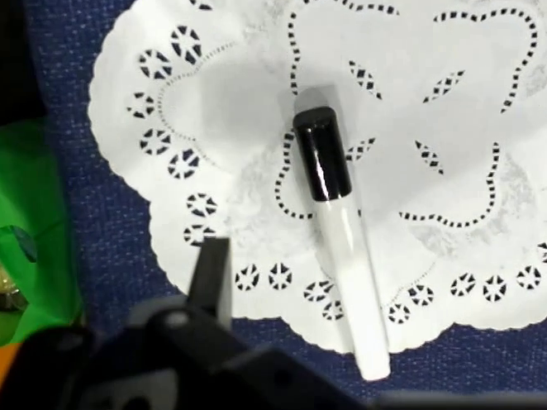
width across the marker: 1.7cm.
